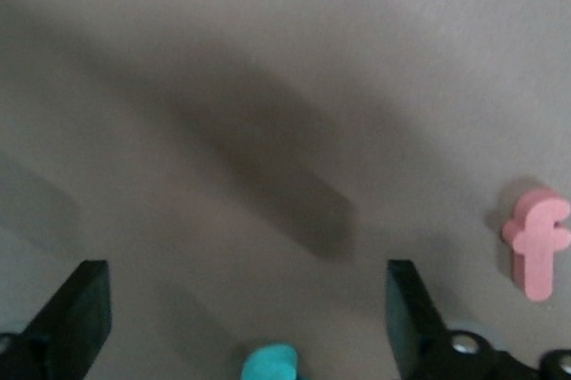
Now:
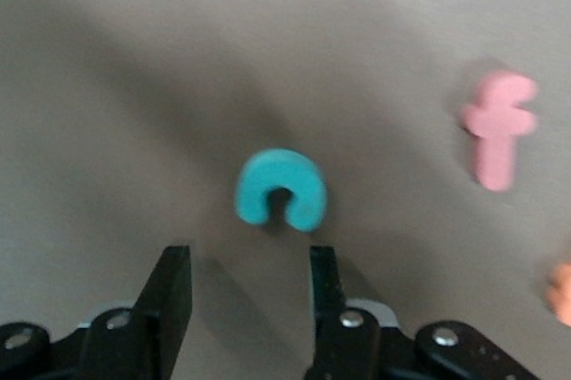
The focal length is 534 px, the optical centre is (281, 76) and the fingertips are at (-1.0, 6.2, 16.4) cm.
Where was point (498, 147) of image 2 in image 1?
[541, 263]
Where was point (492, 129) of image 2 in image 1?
[533, 247]
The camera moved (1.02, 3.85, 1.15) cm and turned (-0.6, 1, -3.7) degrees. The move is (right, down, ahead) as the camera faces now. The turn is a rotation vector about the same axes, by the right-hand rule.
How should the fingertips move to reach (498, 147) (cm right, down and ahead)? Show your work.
Same point in image 1: (541, 263)
Lens distortion: small
Without the rotation = (541, 263) rotated by (0.6, -1, 3.7) degrees = (516, 271)
Shift in y = 271 - 147 = 124 px
Pixels from centre = 271 - 76 = 195 px
Depth = (focal length · move down - pixels from centre · move ahead) / shift = (534 · 3.85 - 195 · 1.15) / 124 = (2055.9 - 224.25) / 124 = 1831.65 / 124 = 14.8 cm
Right of the camera = (x - centre x) · depth / focal length = (498 - 281) · 14.8 / 534 = 6.0 cm
Down from the camera = (y - centre y) · depth / focal length = (147 - 76) · 14.8 / 534 = 2.0 cm
Offset = (right, down, depth) - fingertips = (6.0, 2.0, 14.8) - (-1.0, 6.2, 16.4) = (7.0, -4.2, -1.6) cm
Between the fingers? no
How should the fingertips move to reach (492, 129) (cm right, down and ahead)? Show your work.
Same point in image 1: (533, 247)
Lens distortion: small
Without the rotation = (533, 247) rotated by (0.6, -1, 3.7) degrees = (510, 255)
Shift in y = 255 - 129 = 126 px
Pixels from centre = 255 - 76 = 179 px
Depth = (focal length · move down - pixels from centre · move ahead) / shift = (534 · 3.85 - 179 · 1.15) / 126 = (2055.9 - 205.85) / 126 = 1850.05 / 126 = 14.7 cm
Right of the camera = (x - centre x) · depth / focal length = (492 - 281) · 14.7 / 534 = 5.8 cm
Down from the camera = (y - centre y) · depth / focal length = (129 - 76) · 14.7 / 534 = 1.5 cm
Offset = (right, down, depth) - fingertips = (5.8, 1.5, 14.7) - (-1.0, 6.2, 16.4) = (6.8, -4.7, -1.7) cm
Between the fingers? no
